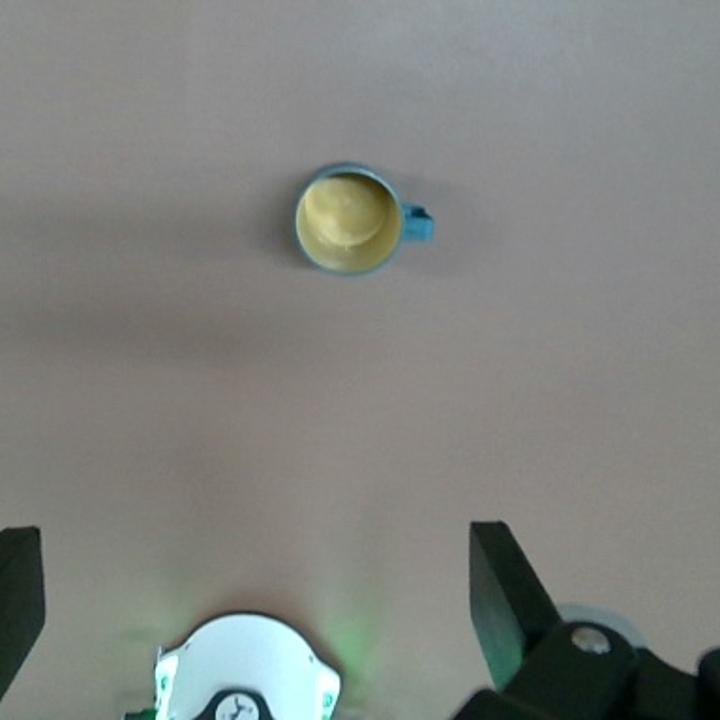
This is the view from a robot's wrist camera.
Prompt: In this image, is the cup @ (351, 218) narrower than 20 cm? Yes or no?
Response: Yes.

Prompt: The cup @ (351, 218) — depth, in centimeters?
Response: 62.5 cm.

